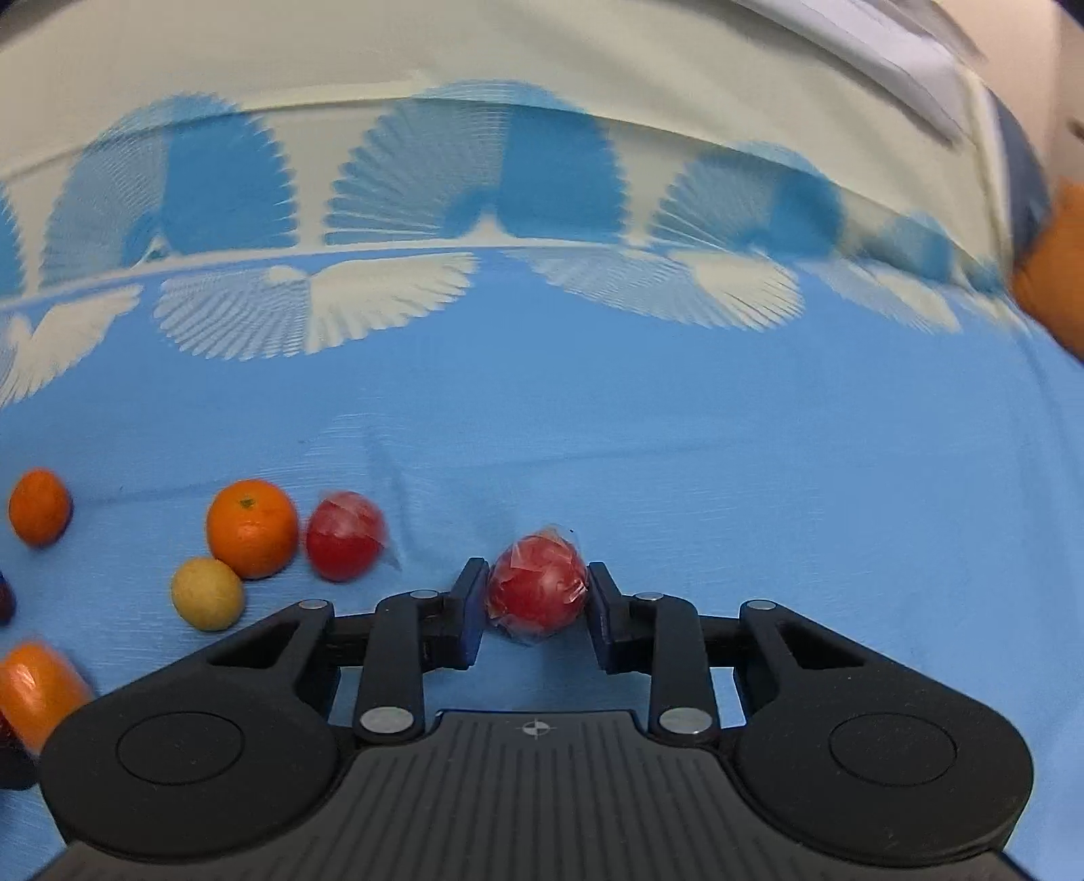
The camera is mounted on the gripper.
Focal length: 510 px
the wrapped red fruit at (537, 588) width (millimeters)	25
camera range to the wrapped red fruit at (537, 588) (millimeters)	124
